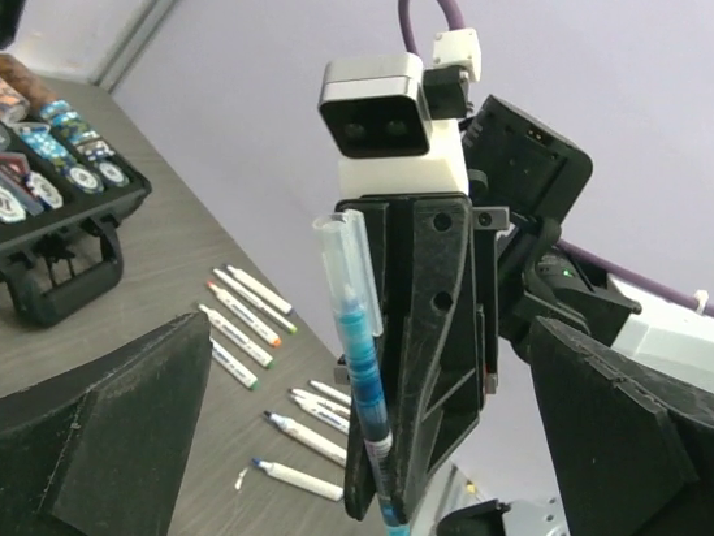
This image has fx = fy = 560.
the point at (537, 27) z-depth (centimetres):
65.7
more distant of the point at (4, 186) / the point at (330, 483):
point at (330, 483)
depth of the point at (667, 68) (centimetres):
61.9
